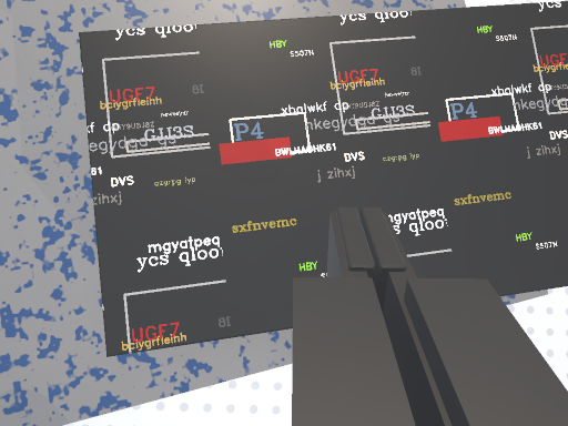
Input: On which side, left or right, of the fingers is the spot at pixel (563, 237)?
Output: Right, as far as I can tell.
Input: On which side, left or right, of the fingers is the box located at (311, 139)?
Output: Left, as far as I can tell.
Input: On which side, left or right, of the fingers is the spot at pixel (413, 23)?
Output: Right, as far as I can tell.
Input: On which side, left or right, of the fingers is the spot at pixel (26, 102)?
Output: Left, as far as I can tell.
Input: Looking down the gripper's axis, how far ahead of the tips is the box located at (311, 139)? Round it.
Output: The box located at (311, 139): 5 cm.
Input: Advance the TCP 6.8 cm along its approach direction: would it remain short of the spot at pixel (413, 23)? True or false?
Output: true
